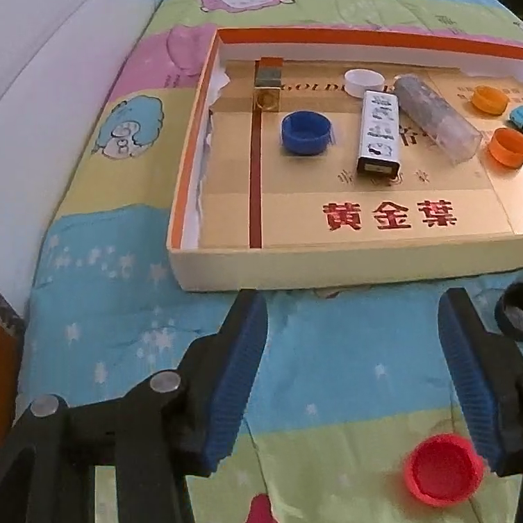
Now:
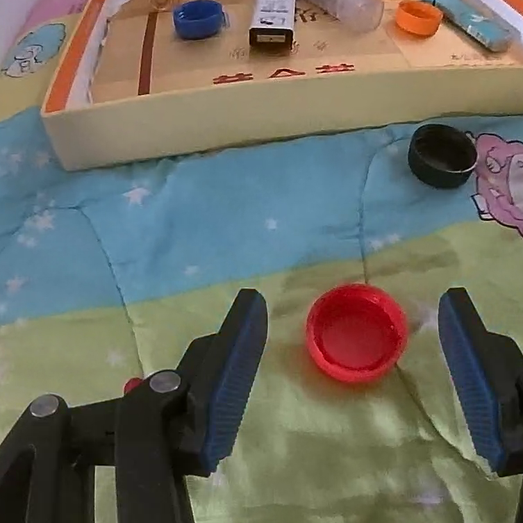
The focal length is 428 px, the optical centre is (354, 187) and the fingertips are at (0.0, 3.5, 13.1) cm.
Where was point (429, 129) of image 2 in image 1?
[517, 288]
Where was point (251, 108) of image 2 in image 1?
[367, 265]
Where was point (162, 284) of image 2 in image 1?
[286, 419]
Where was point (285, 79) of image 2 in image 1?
[397, 235]
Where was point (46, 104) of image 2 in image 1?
[170, 235]
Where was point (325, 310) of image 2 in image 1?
[422, 453]
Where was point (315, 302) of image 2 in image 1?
[415, 446]
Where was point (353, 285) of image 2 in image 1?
[446, 433]
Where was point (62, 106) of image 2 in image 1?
[182, 235]
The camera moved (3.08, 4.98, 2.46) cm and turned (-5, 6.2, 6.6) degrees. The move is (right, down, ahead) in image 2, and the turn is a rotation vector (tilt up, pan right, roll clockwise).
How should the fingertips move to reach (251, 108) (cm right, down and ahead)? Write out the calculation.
In image 1: (367, 265)
Lens distortion: small
Corrected for the turn = (367, 265) rotated by (5, -6.2, -6.6) degrees = (327, 228)
Shift in y = 228 − 108 = 120 px
Pixels from centre = 228 − 187 = 41 px
Depth = (focal length × move down − pixels from centre × move ahead) / shift = (428 × 4.98 − 41 × 2.46) / 120 = (2131.44 − 100.86) / 120 = 2030.58 / 120 = 16.9 cm
Right of the camera ≈ -4.2 cm
Down from the camera ≈ -3.2 cm
Offset = (right, down, depth) − fingertips = (-4.2, -3.2, 16.9) − (0.0, 3.5, 13.1) = (-4.2, -6.7, 3.8) cm
Would the fingertips close on that exact spot? no
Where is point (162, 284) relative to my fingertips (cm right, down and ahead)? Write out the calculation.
In image 1: (286, 419)
Lens distortion: too large to triangulate
Depth ≈ 13.2 cm
Right of the camera ≈ -6.5 cm
Down from the camera ≈ 3.3 cm
Offset = (right, down, depth) − fingertips = (-6.5, 3.3, 13.2) − (0.0, 3.5, 13.1) = (-6.5, -0.2, 0.1) cm
Would the fingertips close on that exact spot? no
